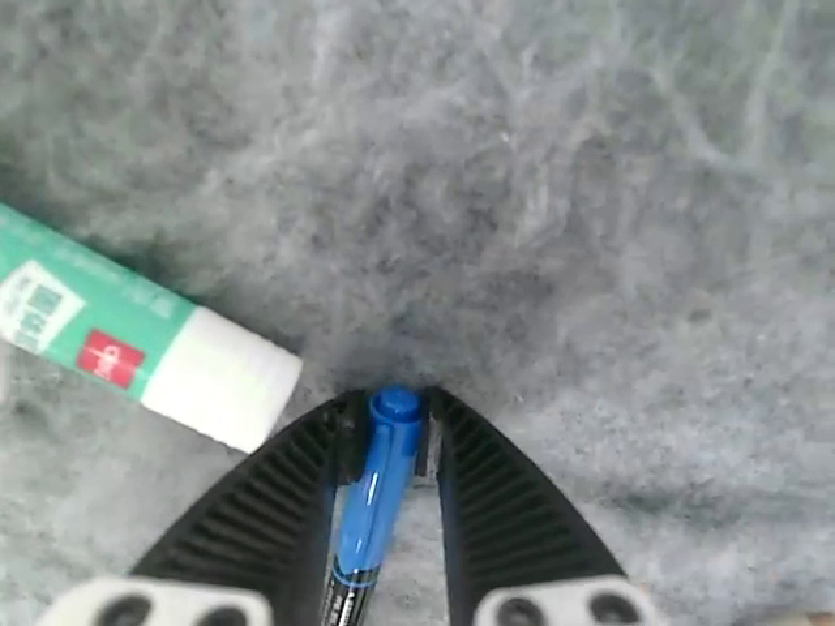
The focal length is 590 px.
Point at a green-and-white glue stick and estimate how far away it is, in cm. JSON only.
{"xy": [76, 309], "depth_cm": 9.3}
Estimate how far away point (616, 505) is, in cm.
12.4
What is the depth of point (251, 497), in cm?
9.4
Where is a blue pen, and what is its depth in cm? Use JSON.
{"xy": [375, 496], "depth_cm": 11.5}
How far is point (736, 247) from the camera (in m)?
0.103
